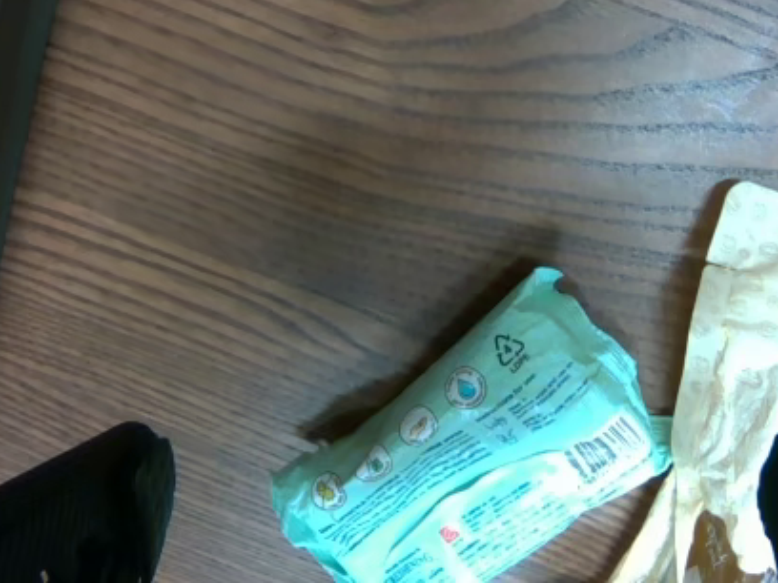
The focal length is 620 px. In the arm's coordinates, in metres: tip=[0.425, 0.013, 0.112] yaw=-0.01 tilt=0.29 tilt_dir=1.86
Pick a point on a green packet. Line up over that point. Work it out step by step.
Green packet: at (517, 437)
Spot straight below the gripper: (488, 279)
Gap right in the picture ≈ 0.011 m
Gap up in the picture ≈ -0.045 m
Picture right, in the arm's axes = (cos(yaw), sin(yaw)) = (cos(-0.01), sin(-0.01)) = (1.000, -0.010)
Picture up, in the arm's axes = (-sin(yaw), cos(yaw)) = (0.010, 1.000)
Move = gap right × picture right + gap up × picture up = 0.011 × (1.000, -0.010) + (-0.045) × (0.010, 1.000) = (0.011, -0.045) m
New position = tip + move = (0.425, 0.013) + (0.011, -0.045) = (0.436, -0.032) m
Length of the move = √(0.011² + (-0.045)²) = 0.046 m
Lined up already (within 0.02 m)? 0.046 ≥ 0.02, so no
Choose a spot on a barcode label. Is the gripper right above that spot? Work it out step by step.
Barcode label: at (614, 450)
Spot straight below the gripper: (488, 279)
Gap right in the picture ≈ 0.043 m
Gap up in the picture ≈ -0.051 m
Picture right, in the arm's axes = (cos(yaw), sin(yaw)) = (cos(-0.01), sin(-0.01)) = (1.000, -0.010)
Picture up, in the arm's axes = (-sin(yaw), cos(yaw)) = (0.010, 1.000)
Move = gap right × picture right + gap up × picture up = 0.043 × (1.000, -0.010) + (-0.051) × (0.010, 1.000) = (0.042, -0.051) m
New position = tip + move = (0.425, 0.013) + (0.042, -0.051) = (0.467, -0.038) m
Length of the move = √(0.042² + (-0.051)²) = 0.066 m
Lined up (within 0.02 m)? 0.066 ≥ 0.02, so no
